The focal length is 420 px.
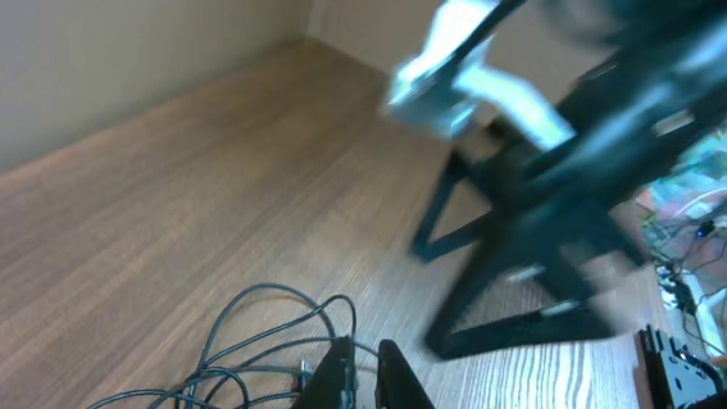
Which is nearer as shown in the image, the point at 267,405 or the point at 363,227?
the point at 267,405

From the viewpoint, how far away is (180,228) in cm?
43.7

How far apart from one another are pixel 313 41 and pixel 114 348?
0.759m

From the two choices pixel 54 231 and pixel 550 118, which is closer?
pixel 550 118

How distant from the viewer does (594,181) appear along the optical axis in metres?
0.167

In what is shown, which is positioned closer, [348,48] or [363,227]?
[363,227]

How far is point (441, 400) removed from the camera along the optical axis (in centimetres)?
38.8

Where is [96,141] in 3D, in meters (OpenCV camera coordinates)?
(-0.312, -0.073, 0.488)

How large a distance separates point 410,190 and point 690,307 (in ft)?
7.632

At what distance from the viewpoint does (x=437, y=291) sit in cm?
49.1

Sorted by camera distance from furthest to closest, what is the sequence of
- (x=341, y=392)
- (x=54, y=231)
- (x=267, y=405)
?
(x=54, y=231)
(x=267, y=405)
(x=341, y=392)

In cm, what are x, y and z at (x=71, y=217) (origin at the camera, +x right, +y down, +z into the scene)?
(-28.4, 1.2, 40.4)

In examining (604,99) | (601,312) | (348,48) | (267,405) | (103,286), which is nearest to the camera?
(601,312)

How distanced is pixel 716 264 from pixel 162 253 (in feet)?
9.469

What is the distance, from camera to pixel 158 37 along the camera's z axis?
21.28 inches

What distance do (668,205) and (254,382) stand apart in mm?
2726

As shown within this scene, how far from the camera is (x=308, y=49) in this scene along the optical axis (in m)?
0.882

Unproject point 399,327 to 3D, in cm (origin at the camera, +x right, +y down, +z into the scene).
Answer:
(3.8, 12.9, 43.5)

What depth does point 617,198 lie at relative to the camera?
0.181m

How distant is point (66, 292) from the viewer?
350mm

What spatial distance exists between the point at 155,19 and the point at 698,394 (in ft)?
2.587

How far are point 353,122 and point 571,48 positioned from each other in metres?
0.431

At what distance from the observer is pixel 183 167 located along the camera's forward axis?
50.5cm
